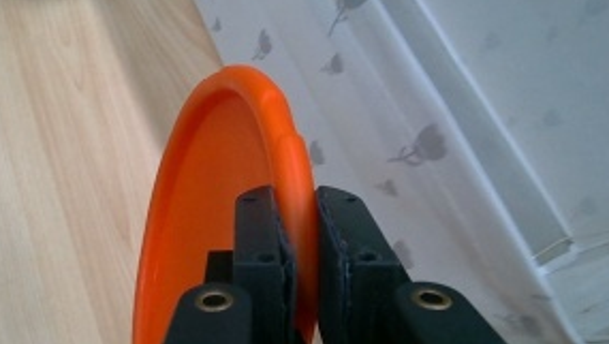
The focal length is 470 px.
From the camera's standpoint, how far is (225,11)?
1.323 feet

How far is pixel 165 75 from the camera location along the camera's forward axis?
0.42 metres

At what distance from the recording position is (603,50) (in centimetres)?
43.5

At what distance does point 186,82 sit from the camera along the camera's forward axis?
425 millimetres

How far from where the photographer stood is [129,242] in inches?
13.60

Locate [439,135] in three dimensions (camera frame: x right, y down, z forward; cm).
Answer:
(6.6, -1.8, 24.0)

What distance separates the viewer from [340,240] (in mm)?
86

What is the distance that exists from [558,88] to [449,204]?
0.30 m

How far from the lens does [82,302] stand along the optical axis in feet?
1.04

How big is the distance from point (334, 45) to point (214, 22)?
0.19 metres

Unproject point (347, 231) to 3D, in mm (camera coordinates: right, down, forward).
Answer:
(8, 11, 88)

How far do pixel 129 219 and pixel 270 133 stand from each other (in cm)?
26.6

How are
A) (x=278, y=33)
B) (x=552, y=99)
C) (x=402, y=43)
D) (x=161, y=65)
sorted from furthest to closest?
1. (x=552, y=99)
2. (x=161, y=65)
3. (x=278, y=33)
4. (x=402, y=43)

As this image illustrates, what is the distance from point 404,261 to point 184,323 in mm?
234

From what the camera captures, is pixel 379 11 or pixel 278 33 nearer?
pixel 379 11

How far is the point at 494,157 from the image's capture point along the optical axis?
50.9 centimetres

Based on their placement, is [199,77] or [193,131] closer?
[193,131]

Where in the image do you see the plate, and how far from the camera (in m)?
(219, 214), 0.196 m
